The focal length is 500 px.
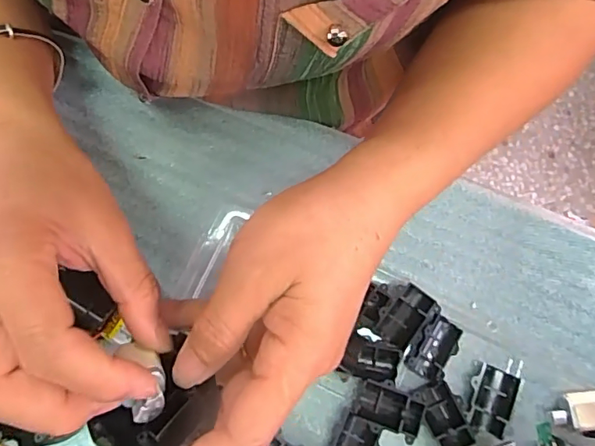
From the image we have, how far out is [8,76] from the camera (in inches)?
9.44

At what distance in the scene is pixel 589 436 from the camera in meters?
0.331

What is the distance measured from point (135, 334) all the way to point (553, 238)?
0.277 meters

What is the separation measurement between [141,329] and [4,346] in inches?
2.21

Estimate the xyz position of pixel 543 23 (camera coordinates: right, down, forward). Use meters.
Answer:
(0.127, -0.105, 0.259)

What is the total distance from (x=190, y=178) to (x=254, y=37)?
0.132m

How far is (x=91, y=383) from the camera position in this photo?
18.3 centimetres

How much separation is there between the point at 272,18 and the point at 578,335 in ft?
0.929

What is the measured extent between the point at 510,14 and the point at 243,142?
0.587ft

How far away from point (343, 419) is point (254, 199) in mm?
145

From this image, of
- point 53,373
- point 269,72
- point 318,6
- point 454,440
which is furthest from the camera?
point 454,440

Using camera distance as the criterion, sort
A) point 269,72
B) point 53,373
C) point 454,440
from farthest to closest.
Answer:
point 454,440 > point 269,72 > point 53,373

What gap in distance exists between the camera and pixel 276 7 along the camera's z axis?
21.2 centimetres

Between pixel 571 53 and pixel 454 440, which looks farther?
pixel 454 440

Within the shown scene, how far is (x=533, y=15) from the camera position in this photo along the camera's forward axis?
25.8 centimetres

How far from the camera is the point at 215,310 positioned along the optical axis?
0.682ft

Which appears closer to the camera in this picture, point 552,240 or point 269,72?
point 269,72

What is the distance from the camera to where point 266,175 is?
0.339m

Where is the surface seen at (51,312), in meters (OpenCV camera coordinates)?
(-0.089, 0.031, 0.179)

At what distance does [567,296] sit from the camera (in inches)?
13.81

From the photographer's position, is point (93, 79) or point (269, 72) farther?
point (93, 79)

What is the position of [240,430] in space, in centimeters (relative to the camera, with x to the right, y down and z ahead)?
(-2.2, 7.6, 19.6)

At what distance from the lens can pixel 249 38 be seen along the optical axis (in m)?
0.233
